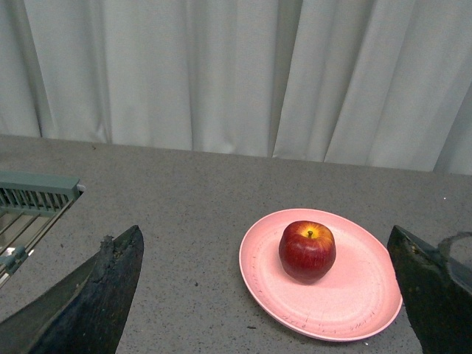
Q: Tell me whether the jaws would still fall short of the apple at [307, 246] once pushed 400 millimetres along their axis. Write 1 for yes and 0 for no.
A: 0
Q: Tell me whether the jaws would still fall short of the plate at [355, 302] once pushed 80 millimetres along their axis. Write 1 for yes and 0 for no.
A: 1
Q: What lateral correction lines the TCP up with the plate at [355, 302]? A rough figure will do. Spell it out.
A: right by one hundred fifty-one millimetres
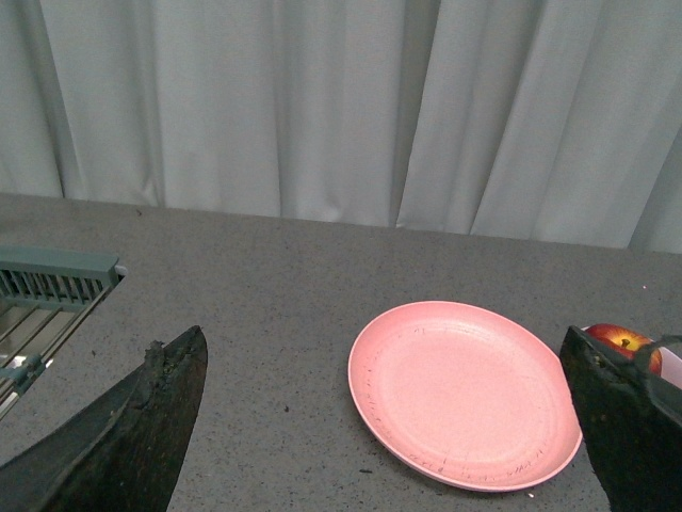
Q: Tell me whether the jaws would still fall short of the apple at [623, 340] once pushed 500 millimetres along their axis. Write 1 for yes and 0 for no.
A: 0
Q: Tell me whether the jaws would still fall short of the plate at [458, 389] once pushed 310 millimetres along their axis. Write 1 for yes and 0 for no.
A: 0
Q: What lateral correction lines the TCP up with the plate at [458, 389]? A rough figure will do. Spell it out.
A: right by one hundred twelve millimetres
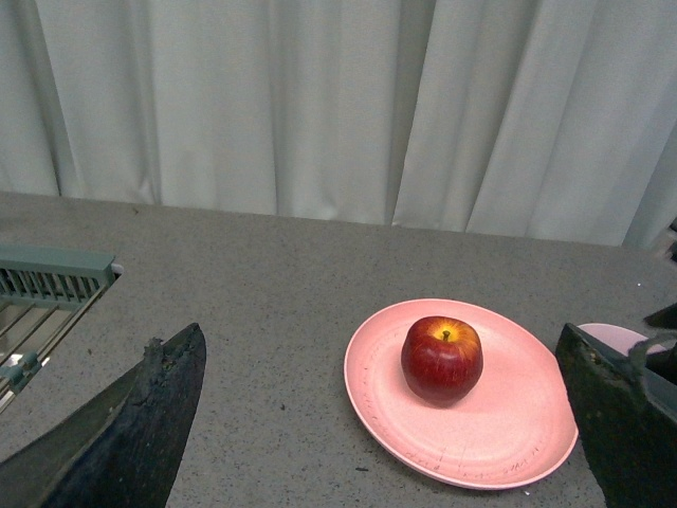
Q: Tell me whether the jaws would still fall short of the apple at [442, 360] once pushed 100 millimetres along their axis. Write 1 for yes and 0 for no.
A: 1
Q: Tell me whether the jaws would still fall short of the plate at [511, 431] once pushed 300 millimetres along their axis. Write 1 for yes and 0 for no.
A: 0
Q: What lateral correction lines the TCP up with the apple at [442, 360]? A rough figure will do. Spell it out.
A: right by eighty-three millimetres
